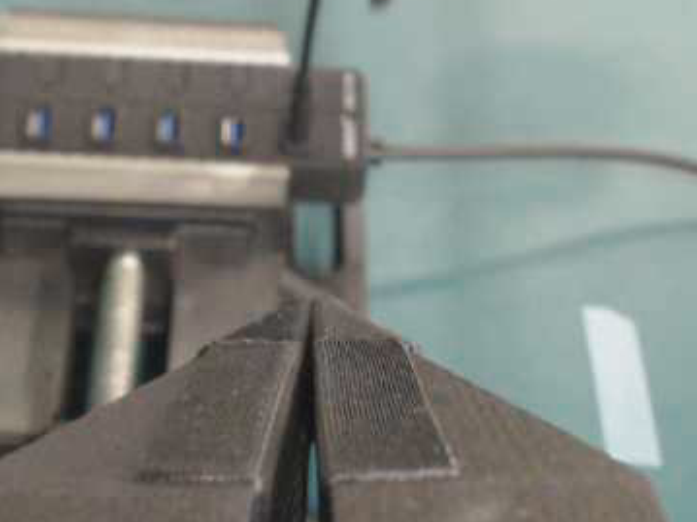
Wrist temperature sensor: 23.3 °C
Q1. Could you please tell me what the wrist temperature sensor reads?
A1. 23.3 °C

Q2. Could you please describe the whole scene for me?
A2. Two dark, tapered gripper fingers point into the view from the bottom of the photo. Beyond them, a dark device with a row of ports sits in a grey metal clamp-like fixture, with cables leading away from it. The surface behind is a pale blue-green, with a light strip lying on the right.

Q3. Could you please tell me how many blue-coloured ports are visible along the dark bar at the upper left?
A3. Four blue ports.

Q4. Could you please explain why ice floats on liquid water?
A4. Ice floats because it is less dense than liquid water.

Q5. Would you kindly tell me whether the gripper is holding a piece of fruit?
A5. No, there is no fruit in the gripper.

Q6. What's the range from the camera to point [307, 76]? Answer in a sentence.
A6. The picture puts point [307, 76] at a depth of 38.2 centimeters.

